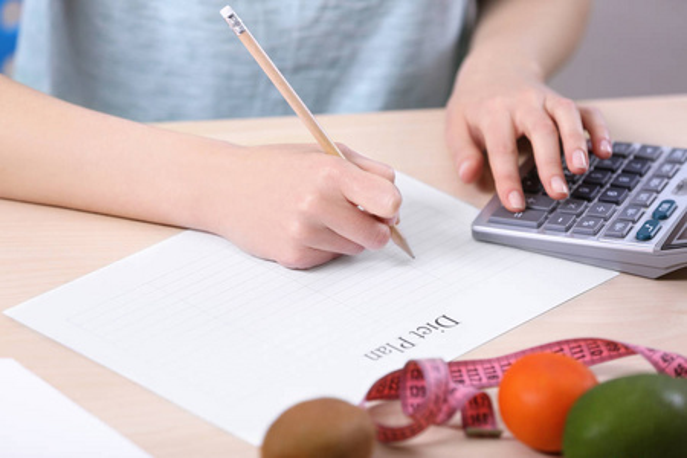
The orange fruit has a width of 0.05m.
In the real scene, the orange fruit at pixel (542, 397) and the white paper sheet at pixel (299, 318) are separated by 0.17m, point to point.
